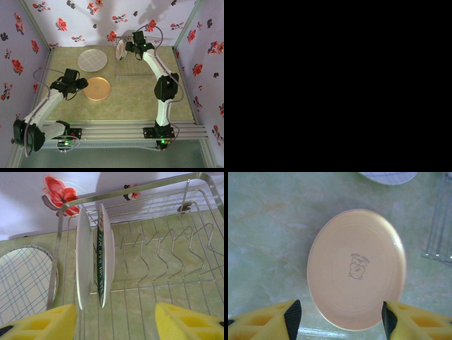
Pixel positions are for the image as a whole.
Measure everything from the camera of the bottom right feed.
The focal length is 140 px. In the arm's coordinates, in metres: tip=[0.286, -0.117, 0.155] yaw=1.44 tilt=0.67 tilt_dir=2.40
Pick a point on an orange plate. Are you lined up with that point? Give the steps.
Orange plate: at (356, 268)
Spot straight below the gripper: (309, 278)
Error right in the picture: about 0.092 m
Error up in the picture: about 0.011 m
Picture right, in the arm's axes = (cos(yaw), sin(yaw)) = (cos(1.44), sin(1.44)) = (0.130, 0.991)
Picture up, in the arm's axes = (-sin(yaw), cos(yaw)) = (-0.991, 0.130)
Move = error right * picture right + error up * picture up = 0.092 * (0.130, 0.991) + 0.011 * (-0.991, 0.130) = (0.001, 0.093) m
Goal = tip + move = (0.286, -0.117) + (0.001, 0.093) = (0.287, -0.024) m
Distance to move = sqrt(0.001^2 + 0.093^2) = 0.093 m
Lined up (within 0.02 m)? 0.093 >= 0.02, so no
